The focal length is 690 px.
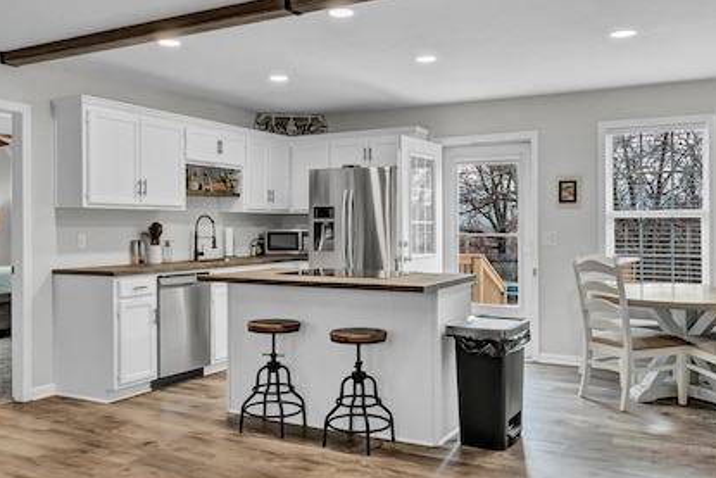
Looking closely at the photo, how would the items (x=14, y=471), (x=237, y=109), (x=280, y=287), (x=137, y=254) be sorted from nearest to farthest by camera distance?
(x=14, y=471)
(x=280, y=287)
(x=137, y=254)
(x=237, y=109)

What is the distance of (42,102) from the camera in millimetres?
4911

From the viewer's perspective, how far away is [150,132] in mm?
5425

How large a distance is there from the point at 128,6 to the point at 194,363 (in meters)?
2.96

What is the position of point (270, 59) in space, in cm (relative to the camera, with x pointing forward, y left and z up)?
(486, 63, 128)

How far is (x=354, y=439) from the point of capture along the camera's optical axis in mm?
4044

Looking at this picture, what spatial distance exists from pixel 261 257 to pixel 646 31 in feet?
12.9

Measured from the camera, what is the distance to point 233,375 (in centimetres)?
447

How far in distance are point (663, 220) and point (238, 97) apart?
3.89m

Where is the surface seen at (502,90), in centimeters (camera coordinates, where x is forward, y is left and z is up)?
(606, -126, 130)

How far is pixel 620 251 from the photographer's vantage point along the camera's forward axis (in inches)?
242

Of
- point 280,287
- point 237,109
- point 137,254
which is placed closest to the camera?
point 280,287

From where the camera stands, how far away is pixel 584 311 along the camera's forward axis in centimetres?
502

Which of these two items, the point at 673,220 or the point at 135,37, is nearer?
the point at 135,37

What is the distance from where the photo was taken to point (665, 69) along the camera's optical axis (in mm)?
5312

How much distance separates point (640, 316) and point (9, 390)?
508 centimetres

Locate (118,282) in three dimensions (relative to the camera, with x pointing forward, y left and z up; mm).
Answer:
(4810, 1702, -305)

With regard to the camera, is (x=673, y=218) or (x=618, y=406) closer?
(x=618, y=406)

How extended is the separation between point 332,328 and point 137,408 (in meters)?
1.58

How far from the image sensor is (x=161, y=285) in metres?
5.19

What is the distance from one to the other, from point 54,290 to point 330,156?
2.97 m

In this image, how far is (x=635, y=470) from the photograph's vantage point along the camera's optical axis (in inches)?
140
